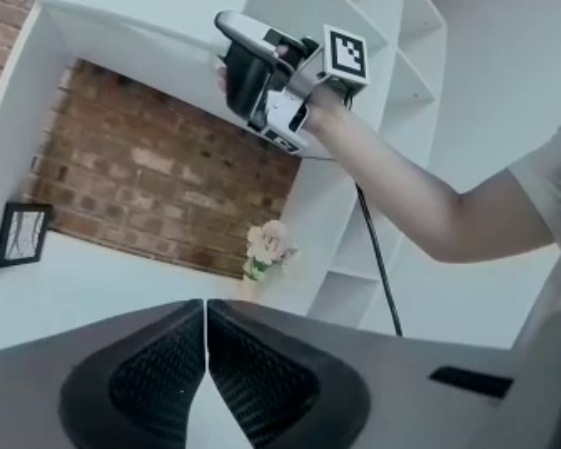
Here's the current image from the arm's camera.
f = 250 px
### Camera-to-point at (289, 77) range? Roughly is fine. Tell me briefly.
It's about 26 cm away.

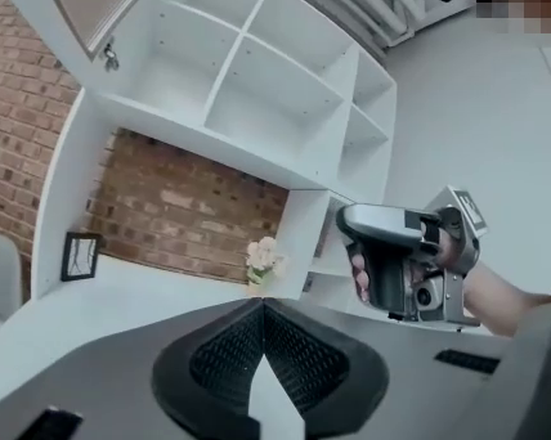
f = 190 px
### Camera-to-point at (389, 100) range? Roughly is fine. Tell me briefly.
It's about 75 cm away.

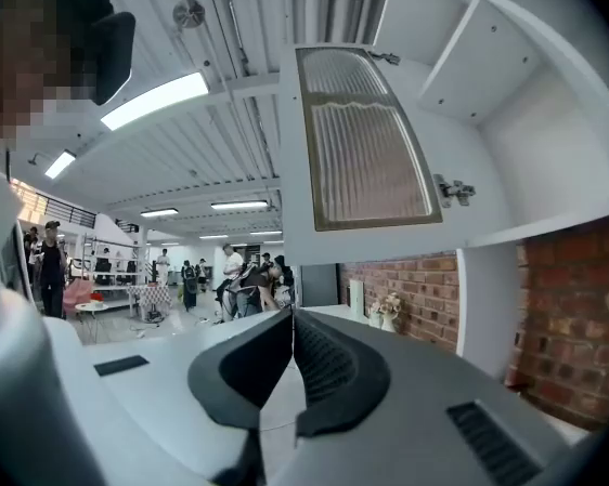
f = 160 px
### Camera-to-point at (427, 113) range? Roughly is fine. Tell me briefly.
It's about 25 cm away.

